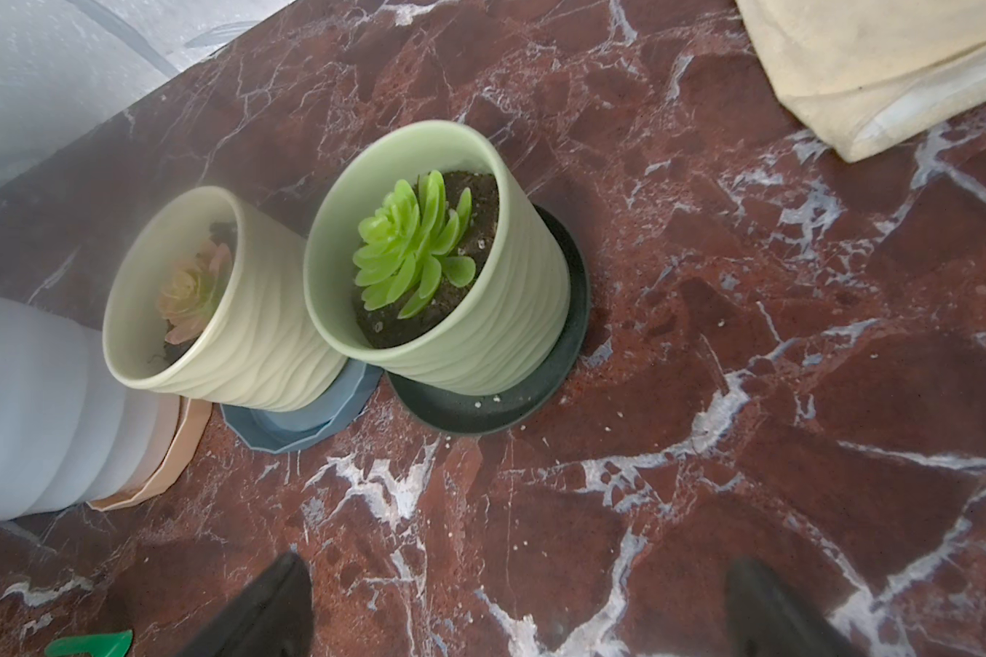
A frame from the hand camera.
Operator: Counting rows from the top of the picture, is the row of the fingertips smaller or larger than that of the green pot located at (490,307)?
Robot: larger
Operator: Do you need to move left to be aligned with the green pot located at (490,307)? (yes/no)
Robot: yes
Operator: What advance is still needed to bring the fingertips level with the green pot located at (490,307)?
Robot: ~0.104 m
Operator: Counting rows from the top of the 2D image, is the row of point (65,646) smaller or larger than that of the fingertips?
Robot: larger
